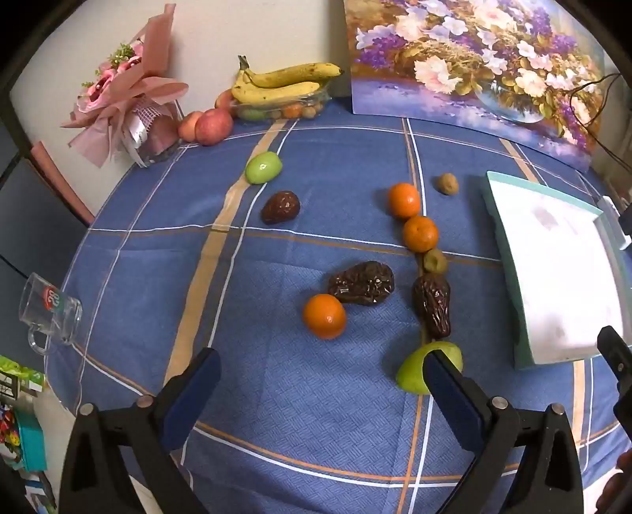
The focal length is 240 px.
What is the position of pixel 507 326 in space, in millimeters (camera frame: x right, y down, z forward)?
(180, 46, 177)

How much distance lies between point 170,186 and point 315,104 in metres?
0.294

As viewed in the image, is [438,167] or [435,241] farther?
[438,167]

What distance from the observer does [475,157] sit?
0.282m

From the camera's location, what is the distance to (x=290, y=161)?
1.024 ft

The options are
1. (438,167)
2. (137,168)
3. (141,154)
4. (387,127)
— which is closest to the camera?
(438,167)

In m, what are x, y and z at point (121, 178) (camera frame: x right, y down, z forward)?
(-0.493, -0.246, 0.416)

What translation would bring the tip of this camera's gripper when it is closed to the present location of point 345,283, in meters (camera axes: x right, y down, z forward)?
(0.022, -0.030, 0.067)

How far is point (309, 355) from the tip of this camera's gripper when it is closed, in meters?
0.069

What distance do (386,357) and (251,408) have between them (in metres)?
0.120

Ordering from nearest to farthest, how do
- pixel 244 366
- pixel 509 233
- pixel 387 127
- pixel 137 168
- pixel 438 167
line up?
pixel 244 366
pixel 509 233
pixel 438 167
pixel 387 127
pixel 137 168

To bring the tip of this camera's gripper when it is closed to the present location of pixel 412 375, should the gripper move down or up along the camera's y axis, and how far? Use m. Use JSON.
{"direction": "down", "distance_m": 0.034}

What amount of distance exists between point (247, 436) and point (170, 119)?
54.6 centimetres

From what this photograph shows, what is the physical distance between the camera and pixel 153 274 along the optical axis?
9.99 inches

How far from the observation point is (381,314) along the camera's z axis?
20.1 cm

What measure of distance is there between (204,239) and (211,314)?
0.099 m

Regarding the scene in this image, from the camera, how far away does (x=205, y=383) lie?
8.4 cm

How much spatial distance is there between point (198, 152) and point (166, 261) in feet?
0.829

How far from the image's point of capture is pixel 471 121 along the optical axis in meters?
0.313

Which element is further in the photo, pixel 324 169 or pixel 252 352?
pixel 324 169

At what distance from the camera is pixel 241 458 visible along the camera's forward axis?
0.154 meters

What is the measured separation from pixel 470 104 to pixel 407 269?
14.42 inches

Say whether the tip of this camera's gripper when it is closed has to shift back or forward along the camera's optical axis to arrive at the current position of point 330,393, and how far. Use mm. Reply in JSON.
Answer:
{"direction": "forward", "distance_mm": 46}

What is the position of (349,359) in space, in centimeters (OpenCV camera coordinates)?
(2.4, 6.6, 18.8)

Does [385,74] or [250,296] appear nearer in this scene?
[250,296]

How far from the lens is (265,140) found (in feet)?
1.152

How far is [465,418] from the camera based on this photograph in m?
0.063
